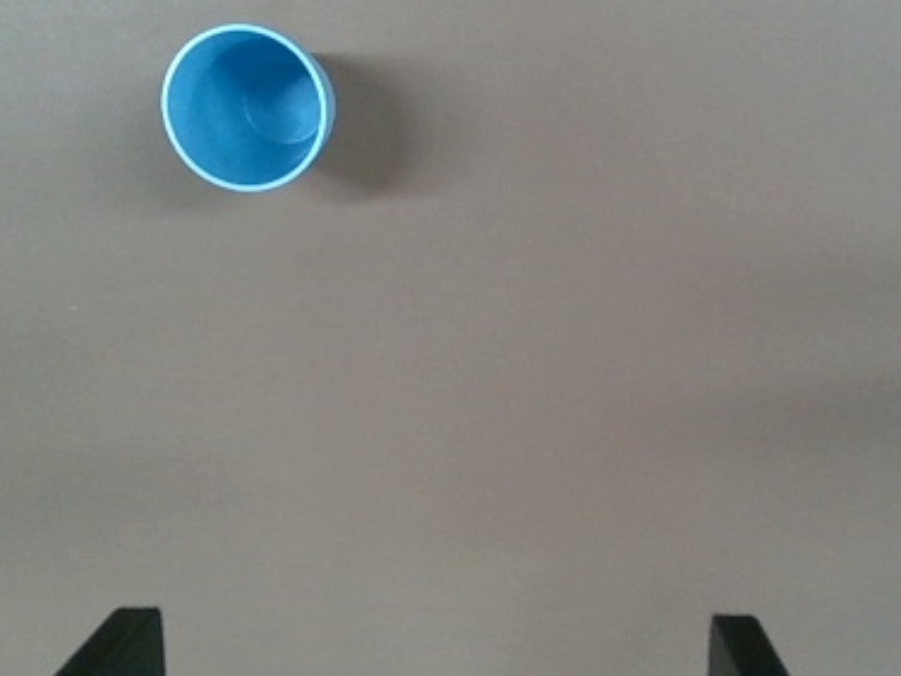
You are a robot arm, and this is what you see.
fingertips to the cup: 436 mm
